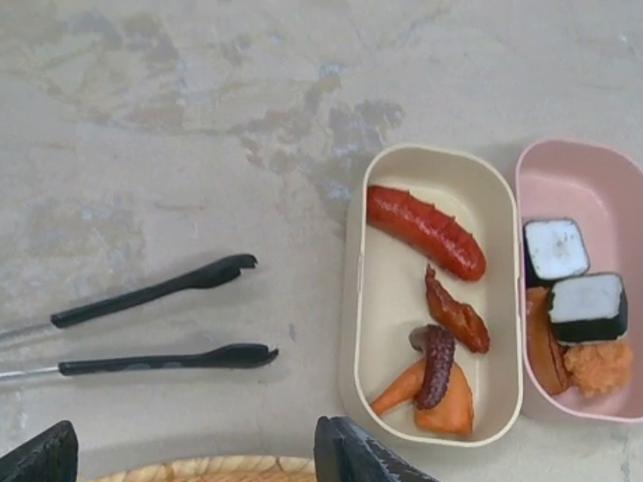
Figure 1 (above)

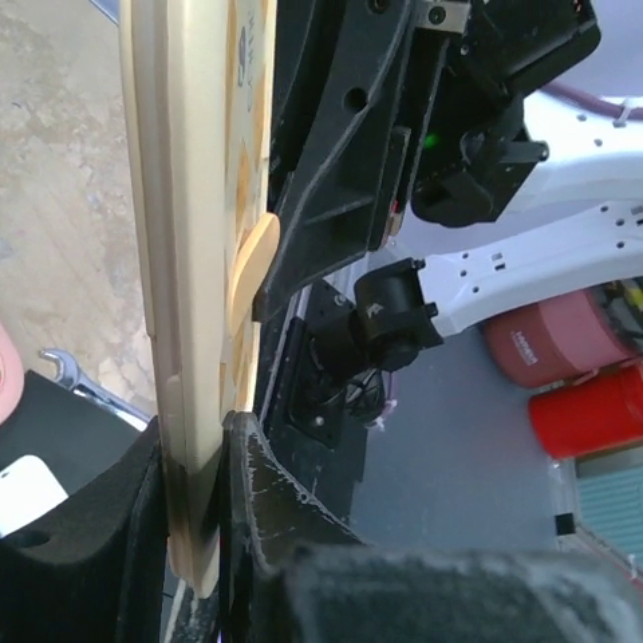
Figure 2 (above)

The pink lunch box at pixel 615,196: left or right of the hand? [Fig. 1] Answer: Should be right.
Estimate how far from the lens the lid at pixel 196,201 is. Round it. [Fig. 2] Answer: Estimated at 8 cm.
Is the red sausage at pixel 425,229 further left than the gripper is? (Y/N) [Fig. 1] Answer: N
